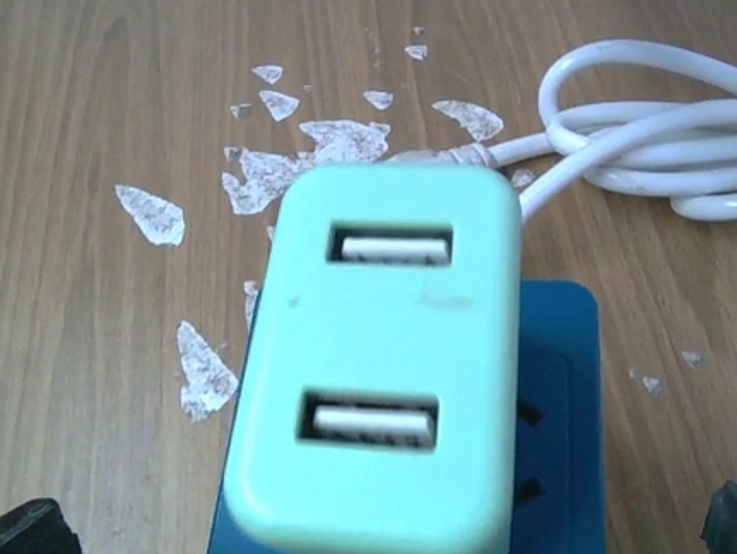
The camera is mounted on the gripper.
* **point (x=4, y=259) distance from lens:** 240 mm
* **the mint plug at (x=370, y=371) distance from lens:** 60 mm
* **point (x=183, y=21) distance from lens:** 287 mm
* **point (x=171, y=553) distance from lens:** 186 mm
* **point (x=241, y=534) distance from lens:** 99 mm
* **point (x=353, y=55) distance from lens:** 267 mm
